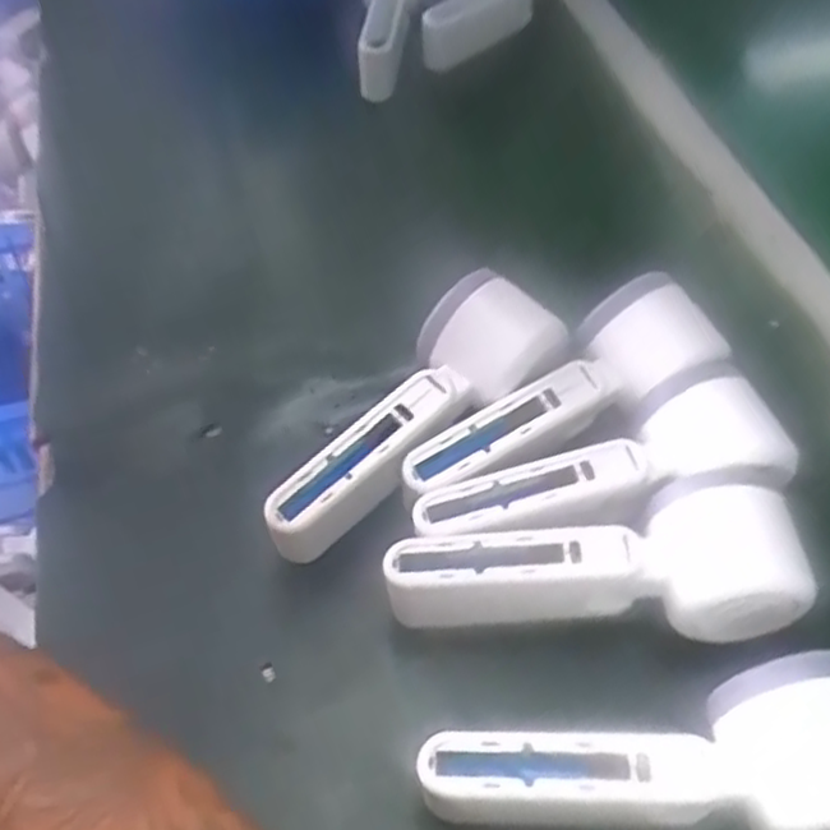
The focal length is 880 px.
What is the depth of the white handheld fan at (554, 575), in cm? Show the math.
Edge pixels: (397, 619), (804, 550)
Physical size ≈ 16.8 cm
Size in pixels = √((804 − 397)² + (619 − 550)²) = 413 px
Depth = focal length × physical size / size in pixels = 880 × 16.8 / 413 = 35.8 cm
